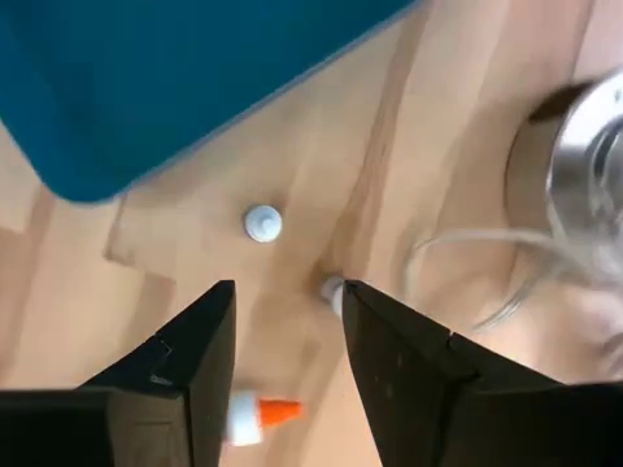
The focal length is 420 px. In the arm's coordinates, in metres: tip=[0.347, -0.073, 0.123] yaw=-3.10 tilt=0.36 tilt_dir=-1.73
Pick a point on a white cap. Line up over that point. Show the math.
White cap: pixel (264, 219)
Going straight down, the gripper lands at: (259, 264)
Error right in the image ≈ 0.000 m
Error up in the image ≈ 0.025 m
Image right, in the arm's axes = (cos(yaw), sin(yaw)) = (cos(-3.10), sin(-3.10)) = (-0.999, -0.042)
Image up, in the arm's axes = (-sin(yaw), cos(yaw)) = (0.042, -0.999)
Move = error right × image right + error up × image up = 0.000 × (-0.999, -0.042) + 0.025 × (0.042, -0.999) = (0.001, -0.025) m
New position = tip + move = (0.347, -0.073) + (0.001, -0.025) = (0.348, -0.098) m
Length of the move = √(0.001² + (-0.025)²) = 0.025 m
Lined up before the move (within 0.02 m)? 0.025 ≥ 0.02, so no
